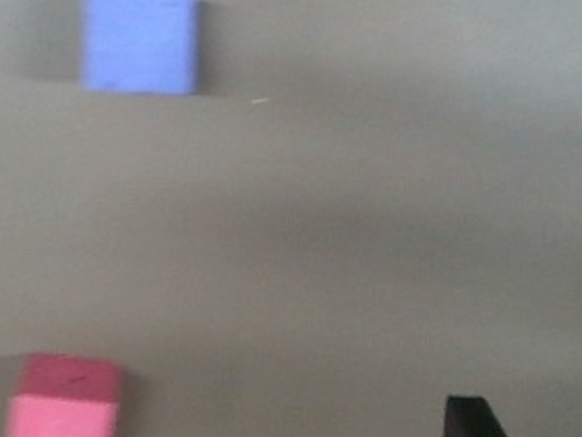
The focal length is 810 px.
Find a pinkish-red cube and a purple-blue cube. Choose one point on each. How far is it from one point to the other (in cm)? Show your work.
Pinkish-red cube: pixel (67, 398), depth ≈ 49.8 cm
Purple-blue cube: pixel (139, 34), depth ≈ 46.5 cm
Gap across the image ≈ 22.8 cm
Depth gap = 49.8 − 46.5 = 3.3 cm
Total distance = √(gap across the image² + depth gap²) = √(22.8² + 3.3²) = 23.0 cm
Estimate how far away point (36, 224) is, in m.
0.533
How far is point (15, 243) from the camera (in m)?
0.533
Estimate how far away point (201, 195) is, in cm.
54.6
